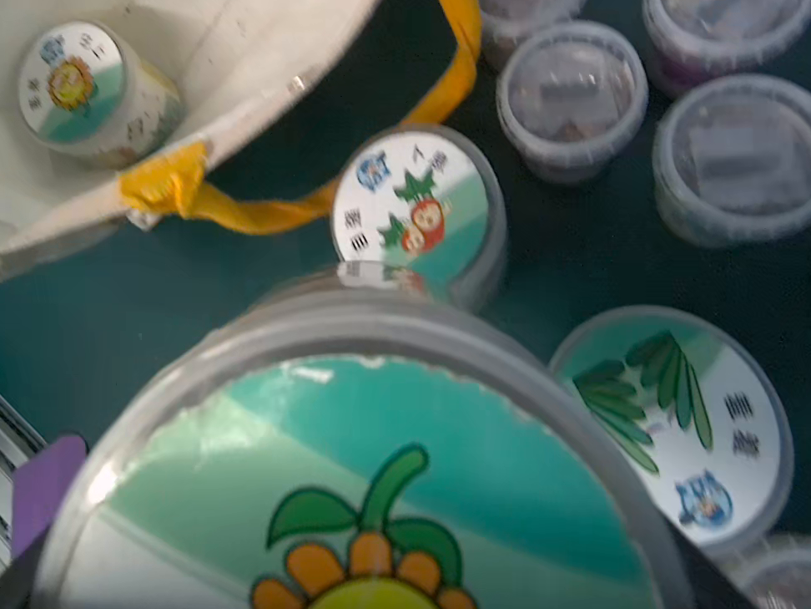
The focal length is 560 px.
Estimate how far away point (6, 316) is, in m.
0.450
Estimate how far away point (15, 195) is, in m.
0.322
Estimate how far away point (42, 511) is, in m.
0.368
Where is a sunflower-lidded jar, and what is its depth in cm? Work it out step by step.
Location: (361, 547)
Endpoints: (65, 504), (647, 504)
Apparent span = 647 - 65 = 582 px
Actual span ≈ 7.1 cm
Depth = focal length · actual span / apparent span = 560 · 7.1 / 582 = 6.8 cm
